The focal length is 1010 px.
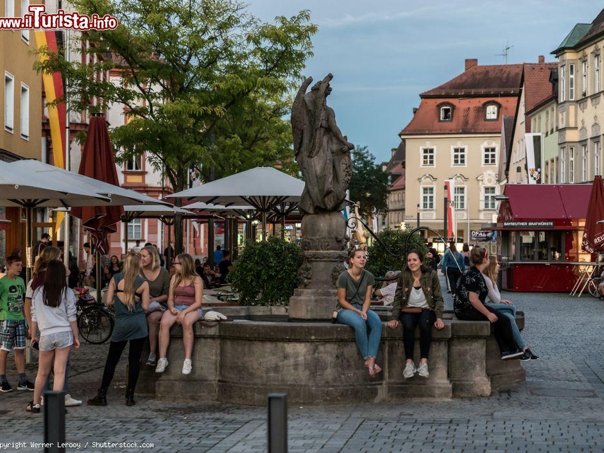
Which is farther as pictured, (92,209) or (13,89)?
(13,89)

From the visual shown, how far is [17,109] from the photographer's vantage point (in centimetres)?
3007

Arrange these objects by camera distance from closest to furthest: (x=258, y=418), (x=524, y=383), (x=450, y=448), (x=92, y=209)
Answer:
(x=450, y=448)
(x=258, y=418)
(x=524, y=383)
(x=92, y=209)

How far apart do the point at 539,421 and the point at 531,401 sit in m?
1.23

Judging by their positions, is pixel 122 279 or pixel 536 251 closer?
pixel 122 279

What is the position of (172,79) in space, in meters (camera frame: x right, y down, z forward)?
(-3.36, -3.82, 26.31)

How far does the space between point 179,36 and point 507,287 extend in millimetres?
15179

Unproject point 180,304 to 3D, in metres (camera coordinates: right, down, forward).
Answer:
(-1.27, 0.81, 10.53)

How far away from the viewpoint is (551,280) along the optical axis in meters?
33.5

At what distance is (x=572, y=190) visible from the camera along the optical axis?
34.6 m

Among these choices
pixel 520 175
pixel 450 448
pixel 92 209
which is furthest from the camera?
pixel 520 175

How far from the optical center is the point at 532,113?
64.0 metres

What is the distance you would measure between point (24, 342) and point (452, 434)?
5.29 metres

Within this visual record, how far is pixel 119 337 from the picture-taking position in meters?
10.1

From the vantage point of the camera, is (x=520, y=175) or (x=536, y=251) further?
(x=520, y=175)

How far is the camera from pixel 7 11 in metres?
28.6

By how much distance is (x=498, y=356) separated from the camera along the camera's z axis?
11.1m

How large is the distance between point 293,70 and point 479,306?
55.1 ft

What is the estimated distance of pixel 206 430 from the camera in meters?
8.68

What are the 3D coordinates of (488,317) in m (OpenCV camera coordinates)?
(2.01, 0.98, 10.83)

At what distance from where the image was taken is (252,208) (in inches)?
1025

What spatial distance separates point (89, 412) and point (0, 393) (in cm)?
173

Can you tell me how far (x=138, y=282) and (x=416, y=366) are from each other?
9.68ft
